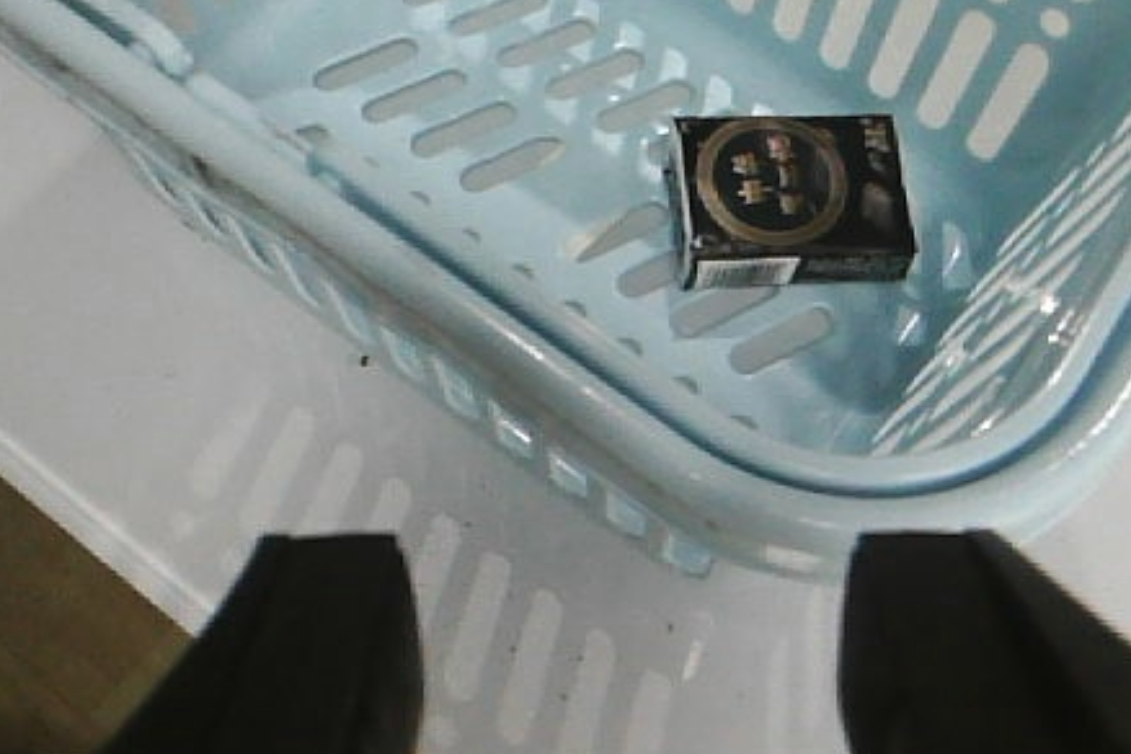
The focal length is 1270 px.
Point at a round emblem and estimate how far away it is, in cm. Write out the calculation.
Pixel: (794, 200)
Edge pixels: (698, 183), (845, 183)
Span in the image = 845 − 698 = 147 px
Physical span ≈ 4.7 cm
Distance = focal length × physical span ÷ span in the image = 1270 × 4.7 ÷ 147 = 40.6 cm
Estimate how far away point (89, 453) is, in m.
0.39
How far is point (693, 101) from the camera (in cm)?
44.7
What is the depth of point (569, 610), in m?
0.38
